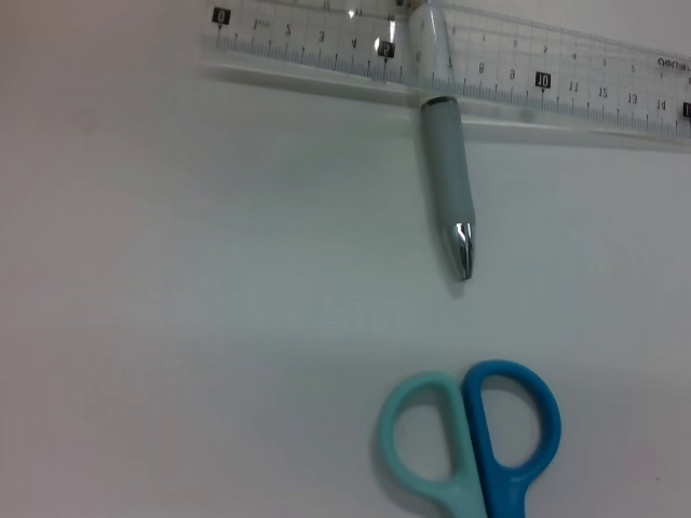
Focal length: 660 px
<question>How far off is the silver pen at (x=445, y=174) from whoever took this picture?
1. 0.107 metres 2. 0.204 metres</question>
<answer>2.</answer>
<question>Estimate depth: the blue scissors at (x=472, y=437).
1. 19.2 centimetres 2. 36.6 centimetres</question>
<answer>1.</answer>
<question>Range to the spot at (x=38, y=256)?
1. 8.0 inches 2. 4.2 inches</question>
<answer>1.</answer>
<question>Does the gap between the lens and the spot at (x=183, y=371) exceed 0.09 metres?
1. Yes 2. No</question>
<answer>1.</answer>
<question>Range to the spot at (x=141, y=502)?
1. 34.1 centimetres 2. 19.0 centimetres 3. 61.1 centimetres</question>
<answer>2.</answer>
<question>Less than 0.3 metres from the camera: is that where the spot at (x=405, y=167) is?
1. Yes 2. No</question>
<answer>1.</answer>
